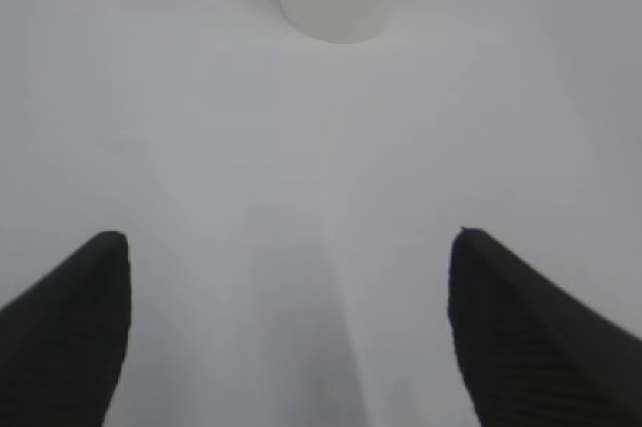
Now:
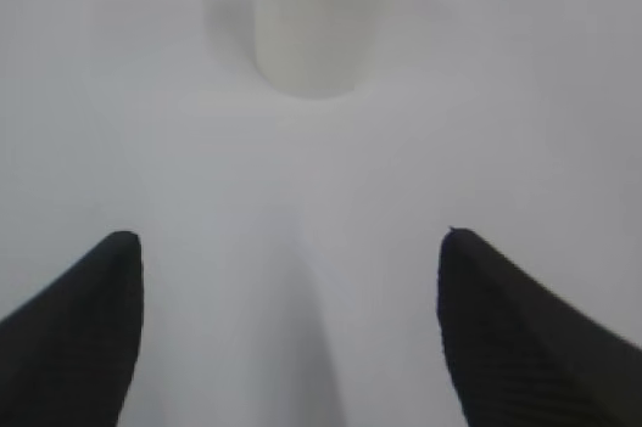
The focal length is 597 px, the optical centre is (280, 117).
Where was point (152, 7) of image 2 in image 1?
out of view
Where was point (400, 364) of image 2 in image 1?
[416, 292]
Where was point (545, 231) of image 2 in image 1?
[562, 177]
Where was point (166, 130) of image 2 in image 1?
[193, 68]
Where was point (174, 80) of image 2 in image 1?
[201, 21]
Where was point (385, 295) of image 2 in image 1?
[404, 229]
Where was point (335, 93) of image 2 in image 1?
[359, 38]
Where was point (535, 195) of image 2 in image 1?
[554, 143]
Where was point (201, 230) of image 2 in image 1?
[227, 163]
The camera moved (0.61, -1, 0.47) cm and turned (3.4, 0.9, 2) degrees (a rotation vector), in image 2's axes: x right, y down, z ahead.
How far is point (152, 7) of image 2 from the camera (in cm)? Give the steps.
Match in image 1: out of view, so can't triangulate
Estimated depth ~ 31.0 cm
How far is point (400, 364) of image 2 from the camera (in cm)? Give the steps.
Match in image 1: (416, 292)
Lens distortion: small
Without the rotation = (416, 292) rotated by (-3.4, -0.9, -2) degrees = (415, 326)
Shift in y = 326 - 364 = -38 px
Pixels from centre = 326 - 117 = 209 px
Depth = (focal length * move down - pixels from centre * move ahead) / shift = (597 * (-1) - 209 * 0.47) / (-38) = (-597 - 98.23) / (-38) = -695.23 / (-38) = 18.3 cm
